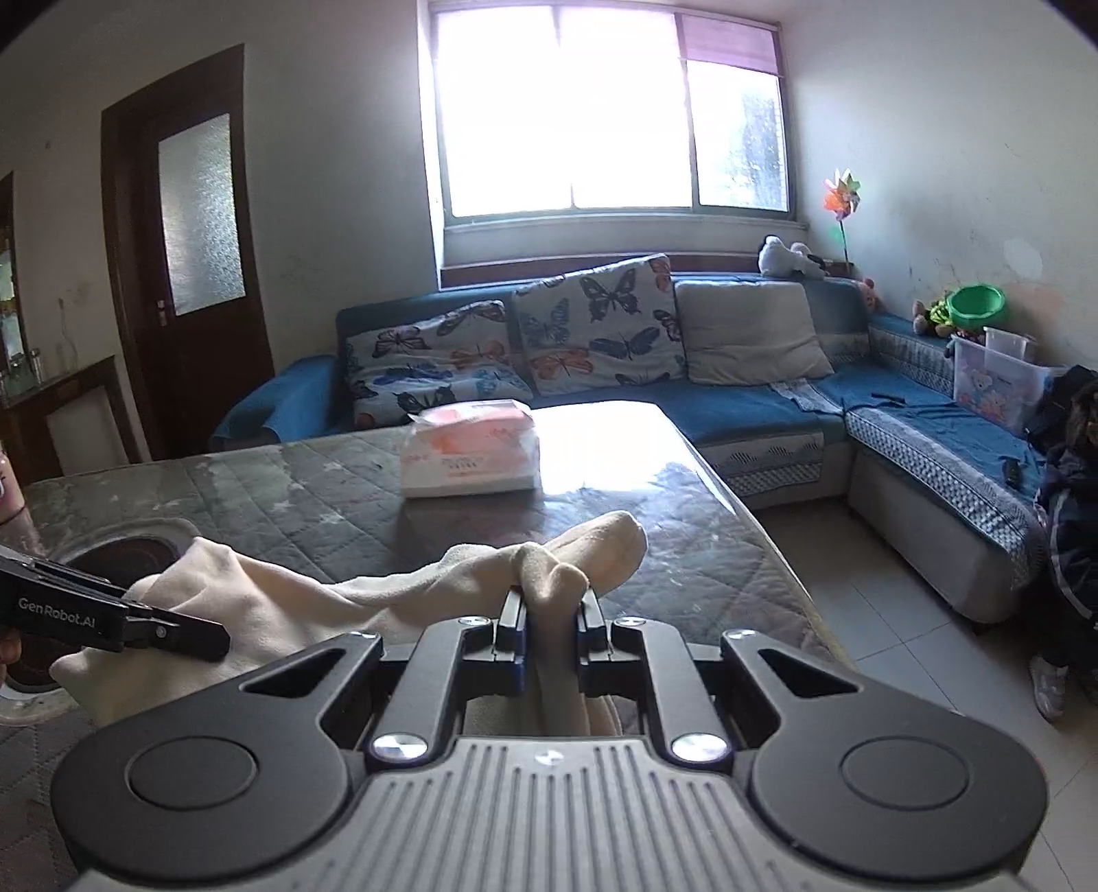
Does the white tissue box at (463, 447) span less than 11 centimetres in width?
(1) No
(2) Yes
2
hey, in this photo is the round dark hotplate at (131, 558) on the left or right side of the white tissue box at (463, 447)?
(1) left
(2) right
1
